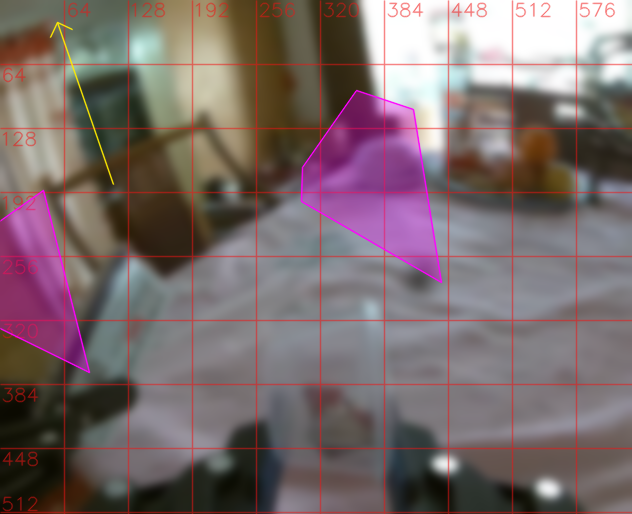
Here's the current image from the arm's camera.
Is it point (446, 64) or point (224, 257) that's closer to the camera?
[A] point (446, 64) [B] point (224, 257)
B
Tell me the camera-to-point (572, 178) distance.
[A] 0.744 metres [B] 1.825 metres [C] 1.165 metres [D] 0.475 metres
D
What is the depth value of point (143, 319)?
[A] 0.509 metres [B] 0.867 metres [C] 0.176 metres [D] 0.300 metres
C
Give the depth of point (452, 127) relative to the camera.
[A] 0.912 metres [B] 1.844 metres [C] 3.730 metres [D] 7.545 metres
C
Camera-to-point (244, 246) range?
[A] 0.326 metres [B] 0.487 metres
B
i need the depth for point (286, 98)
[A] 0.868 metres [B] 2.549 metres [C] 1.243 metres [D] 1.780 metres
B
